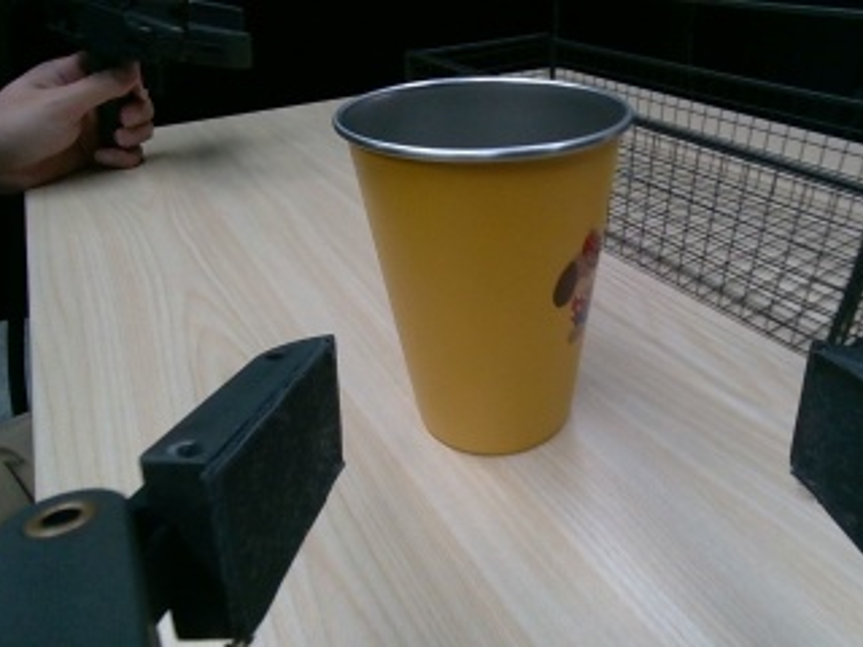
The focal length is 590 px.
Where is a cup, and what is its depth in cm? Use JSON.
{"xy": [484, 152], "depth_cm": 13.5}
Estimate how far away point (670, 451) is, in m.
0.209
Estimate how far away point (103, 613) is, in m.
0.046
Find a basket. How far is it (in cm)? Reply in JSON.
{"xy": [821, 222], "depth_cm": 36.7}
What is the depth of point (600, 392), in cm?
23.6
